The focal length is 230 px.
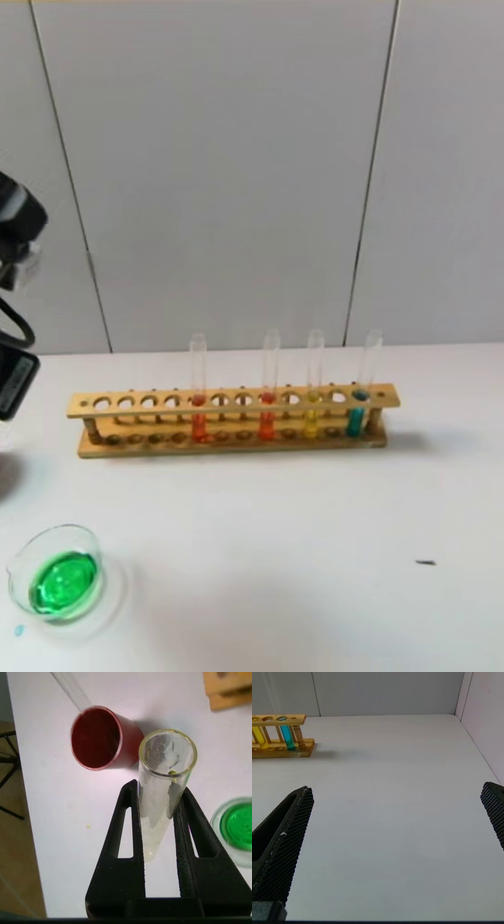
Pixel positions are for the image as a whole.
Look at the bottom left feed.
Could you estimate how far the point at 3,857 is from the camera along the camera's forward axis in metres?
1.824

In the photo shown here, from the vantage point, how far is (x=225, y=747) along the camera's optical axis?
1.011ft

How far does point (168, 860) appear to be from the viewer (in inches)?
14.31

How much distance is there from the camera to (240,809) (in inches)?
12.03

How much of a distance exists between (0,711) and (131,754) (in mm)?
755

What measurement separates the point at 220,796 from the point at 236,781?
0.096 ft

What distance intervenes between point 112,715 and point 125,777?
0.125 metres

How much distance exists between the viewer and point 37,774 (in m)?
0.476

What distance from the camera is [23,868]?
1.722 meters

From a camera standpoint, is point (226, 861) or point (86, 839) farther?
point (86, 839)

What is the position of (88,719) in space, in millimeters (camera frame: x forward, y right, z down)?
(313, -51, -108)

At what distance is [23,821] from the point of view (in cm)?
167.2

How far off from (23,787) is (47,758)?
130.7 centimetres

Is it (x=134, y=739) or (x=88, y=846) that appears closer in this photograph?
(x=134, y=739)

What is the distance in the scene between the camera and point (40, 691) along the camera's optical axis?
45.1 centimetres

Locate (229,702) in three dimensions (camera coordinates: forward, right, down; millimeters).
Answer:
(289, 137, -125)

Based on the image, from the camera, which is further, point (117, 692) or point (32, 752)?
point (32, 752)
